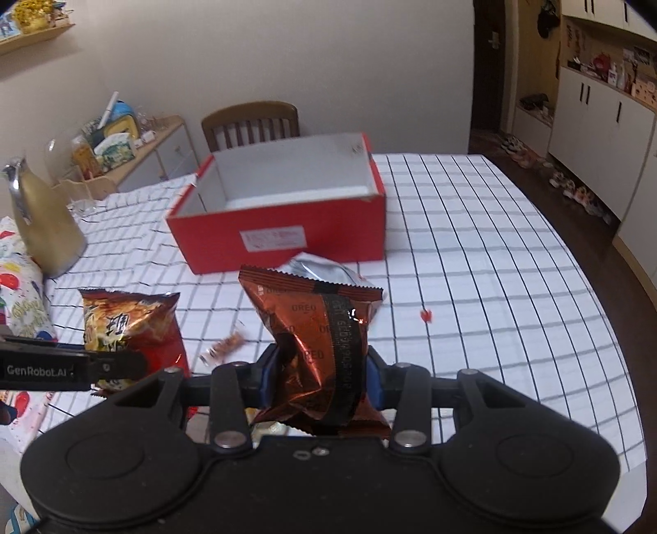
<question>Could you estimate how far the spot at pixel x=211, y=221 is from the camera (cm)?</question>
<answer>35.5 cm</answer>
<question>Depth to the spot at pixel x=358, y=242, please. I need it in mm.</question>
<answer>381 mm</answer>
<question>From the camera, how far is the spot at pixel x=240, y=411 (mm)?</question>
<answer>68 mm</answer>
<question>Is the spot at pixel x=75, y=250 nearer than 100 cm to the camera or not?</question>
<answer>yes</answer>
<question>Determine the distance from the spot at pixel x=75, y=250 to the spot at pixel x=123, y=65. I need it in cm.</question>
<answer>101.3 cm</answer>
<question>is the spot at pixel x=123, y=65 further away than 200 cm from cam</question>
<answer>no</answer>
